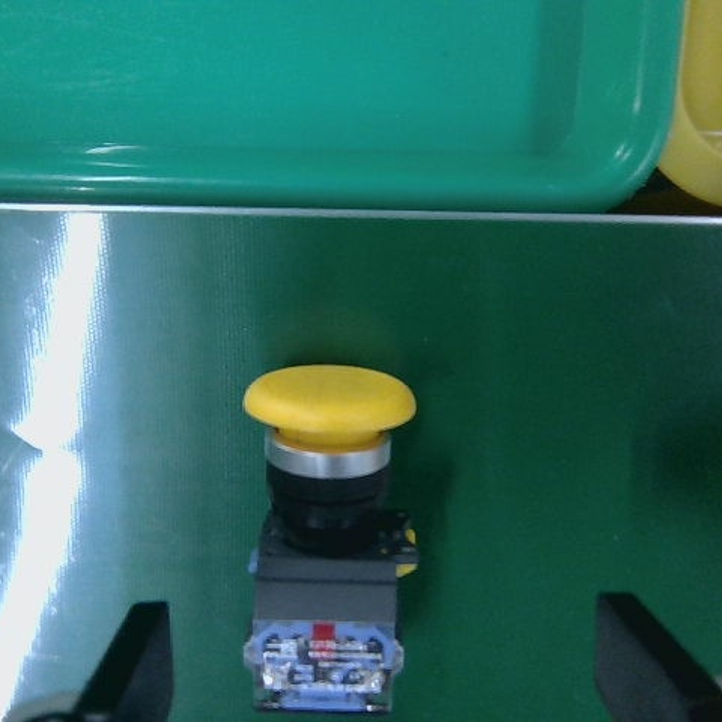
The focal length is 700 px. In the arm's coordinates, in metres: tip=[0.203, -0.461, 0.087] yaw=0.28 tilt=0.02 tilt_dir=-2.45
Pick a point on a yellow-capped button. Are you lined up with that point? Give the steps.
Yellow-capped button: pixel (334, 409)
Spot straight below the gripper: (377, 612)
Error right in the picture ≈ -0.009 m
Error up in the picture ≈ 0.048 m
Picture right, in the arm's axes = (cos(yaw), sin(yaw)) = (cos(0.28), sin(0.28)) = (0.961, 0.276)
Picture up, in the arm's axes = (-sin(yaw), cos(yaw)) = (-0.276, 0.961)
Move = error right · picture right + error up · picture up = -0.009 · (0.961, 0.276) + 0.048 · (-0.276, 0.961) = (-0.022, 0.044) m
Goal = tip + move = (0.203, -0.461) + (-0.022, 0.044) = (0.181, -0.417) m
Length of the move = √((-0.022)² + 0.044²) = 0.049 m
Lined up (within 0.02 m)? 0.049 ≥ 0.02, so no
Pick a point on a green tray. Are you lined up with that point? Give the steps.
Green tray: pixel (394, 104)
Spot straight below the gripper: (377, 612)
Error right in the picture ≈ 0.012 m
Error up in the picture ≈ 0.131 m
Picture right, in the arm's axes = (cos(yaw), sin(yaw)) = (cos(0.28), sin(0.28)) = (0.961, 0.276)
Picture up, in the arm's axes = (-sin(yaw), cos(yaw)) = (-0.276, 0.961)
Move = error right · picture right + error up · picture up = 0.012 · (0.961, 0.276) + 0.131 · (-0.276, 0.961) = (-0.025, 0.129) m
Goal = tip + move = (0.203, -0.461) + (-0.025, 0.129) = (0.178, -0.332) m
Length of the move = √((-0.025)² + 0.129²) = 0.131 m
Lined up (within 0.02 m)? 0.131 ≥ 0.02, so no
